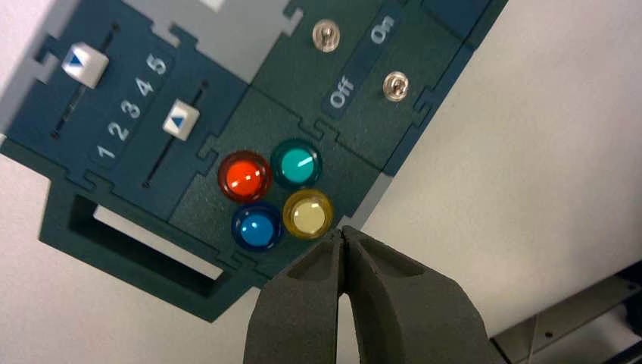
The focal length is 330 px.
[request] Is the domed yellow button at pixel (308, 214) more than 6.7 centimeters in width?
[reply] Nope.
